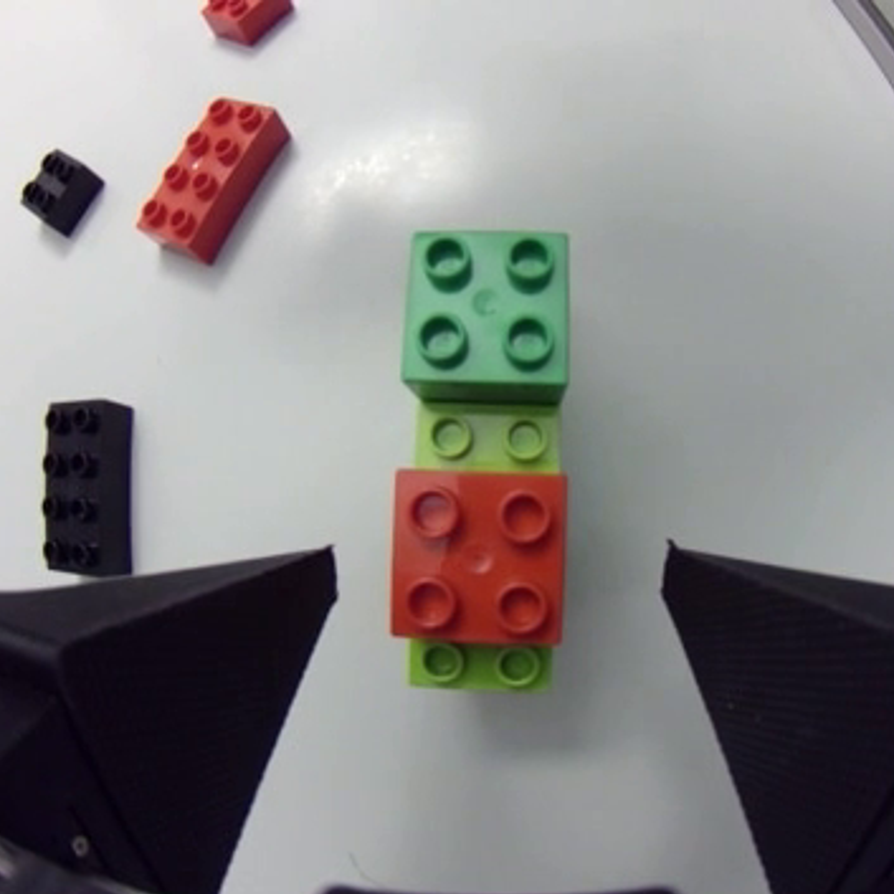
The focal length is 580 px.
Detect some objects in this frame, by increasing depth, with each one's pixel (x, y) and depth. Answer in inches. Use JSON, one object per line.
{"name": "red rectangular toy brick", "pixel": [477, 558], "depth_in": 4.0}
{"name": "green square toy brick", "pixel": [487, 315], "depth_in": 4.2}
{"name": "green square toy brick", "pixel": [469, 667], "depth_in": 4.3}
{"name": "green square toy brick", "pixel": [459, 436], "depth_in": 4.7}
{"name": "black toy brick", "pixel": [87, 459], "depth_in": 6.4}
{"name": "red rectangular toy brick", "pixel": [198, 198], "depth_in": 7.0}
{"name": "black toy brick", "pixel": [64, 188], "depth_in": 7.3}

